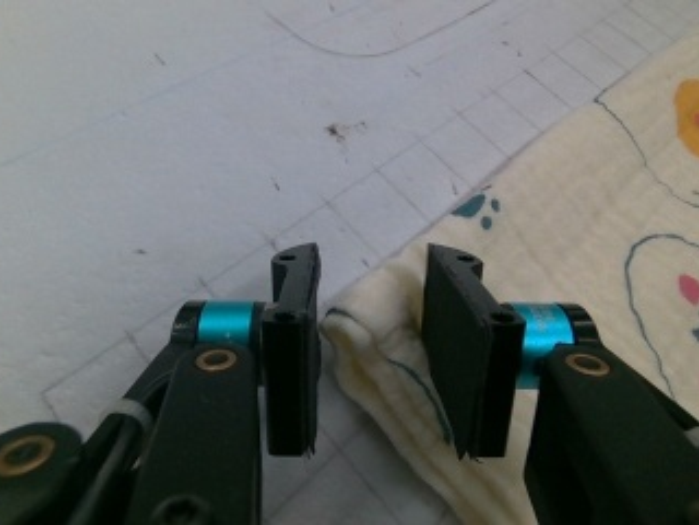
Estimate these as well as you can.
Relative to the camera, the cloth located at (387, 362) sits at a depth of 9 cm.
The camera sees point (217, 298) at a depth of 11 cm.
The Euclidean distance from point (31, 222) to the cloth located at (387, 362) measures 9 cm.
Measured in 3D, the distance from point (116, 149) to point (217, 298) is 5 cm.
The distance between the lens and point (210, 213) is 12 cm.
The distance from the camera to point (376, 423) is 10 cm.
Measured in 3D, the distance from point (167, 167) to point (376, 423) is 8 cm.
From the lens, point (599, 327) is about 11 cm away.
